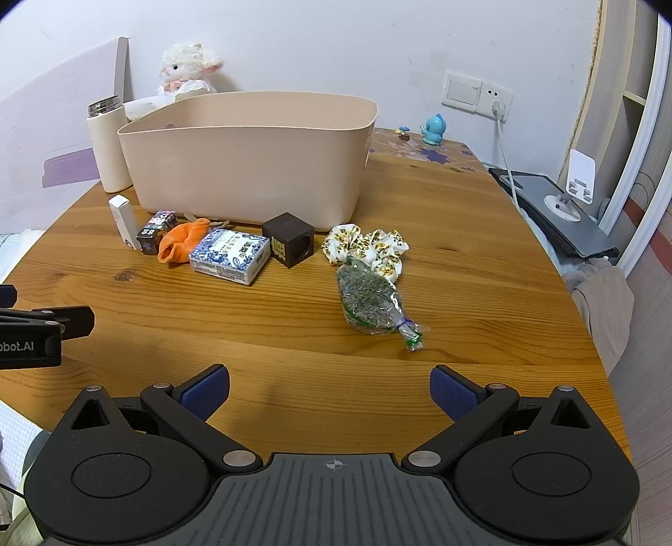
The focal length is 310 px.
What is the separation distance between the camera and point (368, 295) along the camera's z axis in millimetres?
240

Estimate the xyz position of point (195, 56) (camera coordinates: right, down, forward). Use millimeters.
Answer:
(-291, -505, 477)

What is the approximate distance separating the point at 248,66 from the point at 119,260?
57.0cm

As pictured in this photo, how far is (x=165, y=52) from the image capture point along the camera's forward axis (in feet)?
1.502

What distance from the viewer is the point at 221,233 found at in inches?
11.43

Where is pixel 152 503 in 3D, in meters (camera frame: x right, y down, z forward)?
(-0.032, 0.036, 0.039)

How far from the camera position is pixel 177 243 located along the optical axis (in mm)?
278

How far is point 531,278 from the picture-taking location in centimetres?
31.3

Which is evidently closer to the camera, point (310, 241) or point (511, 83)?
point (310, 241)

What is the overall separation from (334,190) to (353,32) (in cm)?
52.4

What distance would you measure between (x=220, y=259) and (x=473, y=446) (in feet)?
0.826

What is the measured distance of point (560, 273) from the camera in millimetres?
491

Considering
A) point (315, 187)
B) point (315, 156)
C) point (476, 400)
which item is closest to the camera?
point (476, 400)

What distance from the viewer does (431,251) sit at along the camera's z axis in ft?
1.084

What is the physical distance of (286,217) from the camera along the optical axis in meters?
0.299

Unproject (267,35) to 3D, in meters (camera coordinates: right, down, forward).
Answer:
(-0.148, -0.585, 0.517)

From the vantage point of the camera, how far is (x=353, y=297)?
0.777 ft

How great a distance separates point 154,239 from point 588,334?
47.5 centimetres

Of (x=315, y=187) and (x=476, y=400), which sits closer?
(x=476, y=400)

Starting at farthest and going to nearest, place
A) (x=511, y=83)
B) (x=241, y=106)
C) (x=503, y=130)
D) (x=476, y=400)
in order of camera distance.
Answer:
(x=503, y=130) > (x=511, y=83) > (x=241, y=106) > (x=476, y=400)

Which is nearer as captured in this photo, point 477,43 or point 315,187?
point 315,187

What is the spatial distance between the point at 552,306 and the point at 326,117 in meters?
0.387

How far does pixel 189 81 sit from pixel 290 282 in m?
0.558
